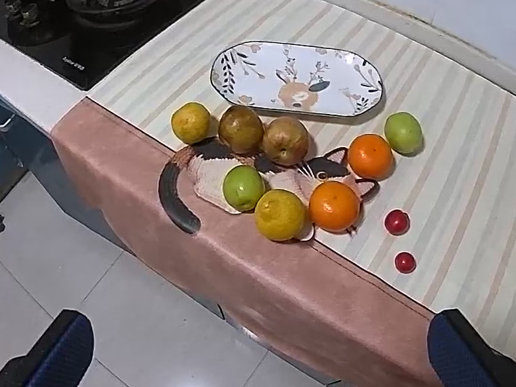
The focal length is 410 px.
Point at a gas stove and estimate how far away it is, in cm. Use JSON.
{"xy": [97, 8], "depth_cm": 75.6}
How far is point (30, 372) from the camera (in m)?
0.079
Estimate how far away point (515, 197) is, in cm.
55.5
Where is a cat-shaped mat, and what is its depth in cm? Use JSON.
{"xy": [322, 169], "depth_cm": 57.8}
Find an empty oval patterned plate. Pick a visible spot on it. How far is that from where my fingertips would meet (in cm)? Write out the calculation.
Where the fingertips would meet: at (258, 299), depth ≈ 13.1 cm
Empty oval patterned plate: at (296, 78), depth ≈ 66.1 cm
Forward = object depth - fingertip depth = 66.1 - 13.1 = 53.0 cm
Right of the fingertips ≈ 6.2 cm
Down from the fingertips ≈ -22.7 cm
Distance = √(forward² + right² + down²) = √(53.0² + 6.2² + (-22.7)²) = 58.0 cm
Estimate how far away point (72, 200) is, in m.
1.053
